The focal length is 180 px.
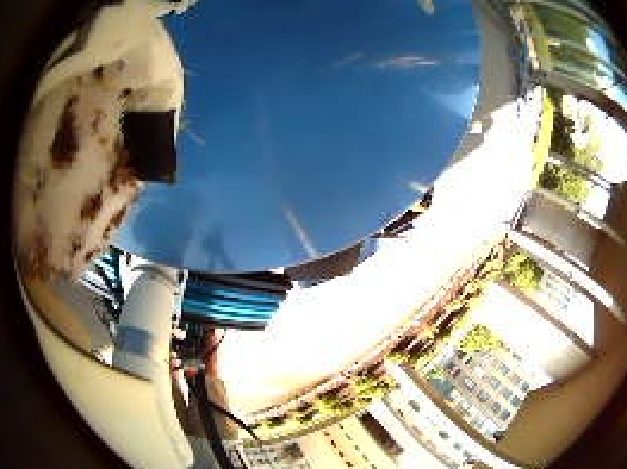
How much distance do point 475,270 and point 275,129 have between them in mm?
6471

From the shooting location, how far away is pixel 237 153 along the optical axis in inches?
7.91

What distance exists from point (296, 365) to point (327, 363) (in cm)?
70.5

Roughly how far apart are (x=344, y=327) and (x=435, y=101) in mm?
2848

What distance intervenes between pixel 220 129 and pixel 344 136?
6.75 inches

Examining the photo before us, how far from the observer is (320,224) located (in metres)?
0.310

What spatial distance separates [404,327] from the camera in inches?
141.21

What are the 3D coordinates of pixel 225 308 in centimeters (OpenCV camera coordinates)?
(-20.2, 17.2, 38.3)

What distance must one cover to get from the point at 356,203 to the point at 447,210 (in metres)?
2.578

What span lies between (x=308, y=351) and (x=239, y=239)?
2.868 m

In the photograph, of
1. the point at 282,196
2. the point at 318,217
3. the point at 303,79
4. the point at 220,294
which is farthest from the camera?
the point at 220,294

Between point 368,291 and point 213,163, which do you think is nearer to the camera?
point 213,163

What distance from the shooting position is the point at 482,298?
405.5cm

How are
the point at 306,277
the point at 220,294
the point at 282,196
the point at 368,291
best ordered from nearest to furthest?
the point at 282,196 → the point at 220,294 → the point at 306,277 → the point at 368,291

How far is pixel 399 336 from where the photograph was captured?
376.4 cm

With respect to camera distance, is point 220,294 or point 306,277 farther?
point 306,277

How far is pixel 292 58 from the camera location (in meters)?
0.154

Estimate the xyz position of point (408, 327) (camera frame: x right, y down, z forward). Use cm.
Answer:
(217.0, 229.1, 369.6)

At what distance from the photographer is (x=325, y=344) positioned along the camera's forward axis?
2.587 m

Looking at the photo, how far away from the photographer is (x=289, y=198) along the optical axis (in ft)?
0.859

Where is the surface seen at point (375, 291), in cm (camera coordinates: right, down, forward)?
(83.8, 81.5, 237.9)

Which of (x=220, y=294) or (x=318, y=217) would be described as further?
(x=220, y=294)

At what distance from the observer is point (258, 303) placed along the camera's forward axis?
0.414 metres
